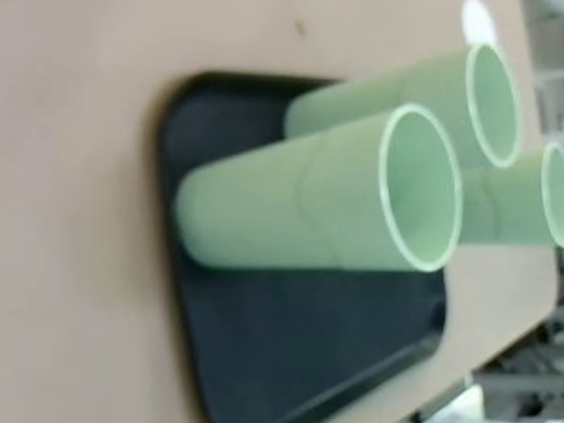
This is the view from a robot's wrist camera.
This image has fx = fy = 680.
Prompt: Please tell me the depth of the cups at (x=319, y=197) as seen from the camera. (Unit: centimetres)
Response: 34.5 centimetres.

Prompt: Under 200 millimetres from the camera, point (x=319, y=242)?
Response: No.

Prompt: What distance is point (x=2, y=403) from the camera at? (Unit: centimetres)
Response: 32.4 centimetres.

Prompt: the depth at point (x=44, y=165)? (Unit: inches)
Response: 14.3 inches.

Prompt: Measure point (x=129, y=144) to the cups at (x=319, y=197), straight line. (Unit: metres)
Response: 0.133 metres.

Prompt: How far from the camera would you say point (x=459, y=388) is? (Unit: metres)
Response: 0.980 metres.

